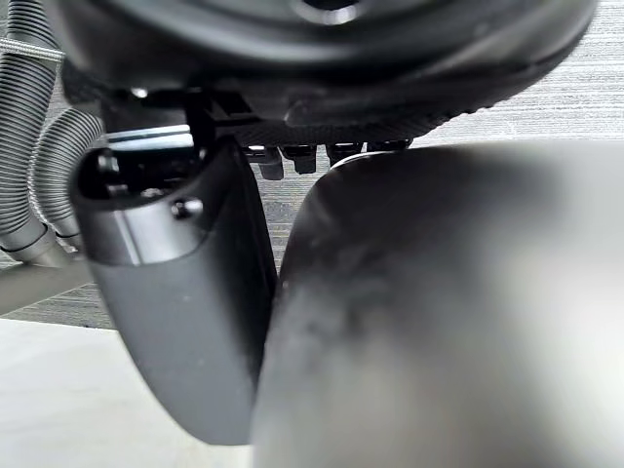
Looking at this photo, is the point at <80, 210> or the point at <482, 240> farther from where the picture was taken?
(A) the point at <80, 210> (B) the point at <482, 240>
B

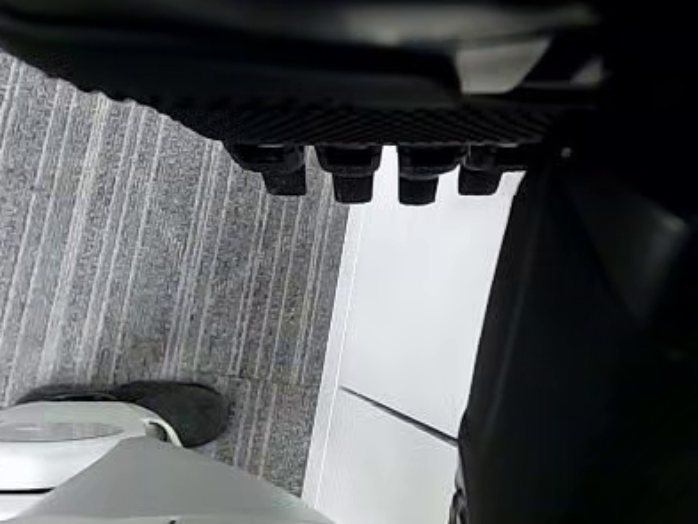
Looking at this photo, is the point at <333, 270> or the point at <84, 491> farther from where the picture was taken?
(A) the point at <333, 270> (B) the point at <84, 491>
A

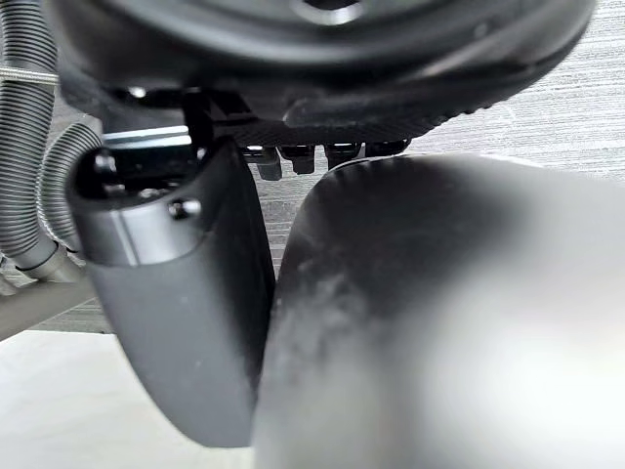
Looking at this photo, is the point at <165, 323> or the point at <592, 186> farther from where the picture was taken?
(A) the point at <165, 323> (B) the point at <592, 186>
B

